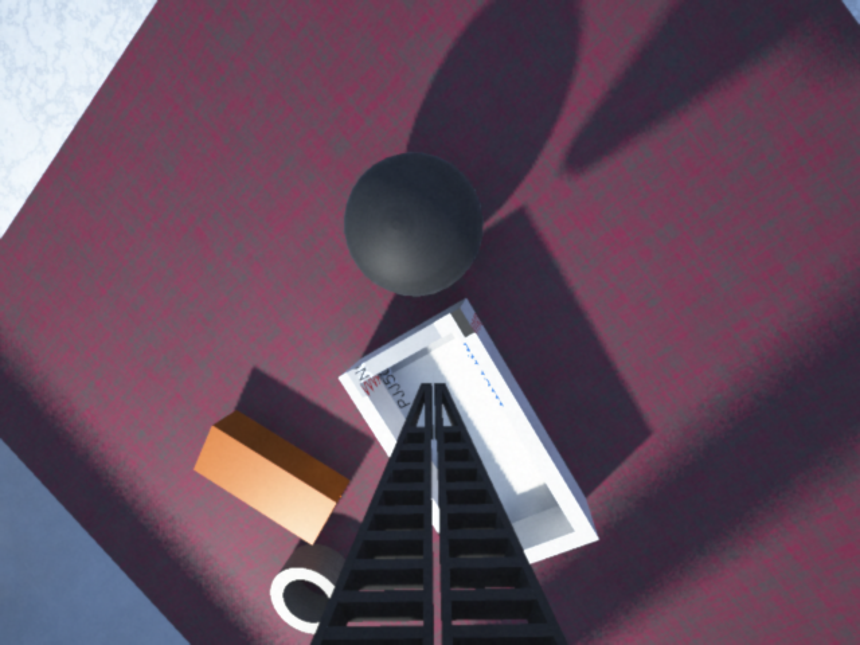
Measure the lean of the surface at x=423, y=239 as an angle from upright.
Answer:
67 degrees
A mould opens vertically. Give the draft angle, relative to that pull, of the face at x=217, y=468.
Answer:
90 degrees
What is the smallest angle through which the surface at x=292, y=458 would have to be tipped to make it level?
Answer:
90 degrees
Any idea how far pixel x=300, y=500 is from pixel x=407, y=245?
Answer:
16.3 cm
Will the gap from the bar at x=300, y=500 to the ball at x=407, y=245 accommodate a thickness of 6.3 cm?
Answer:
yes
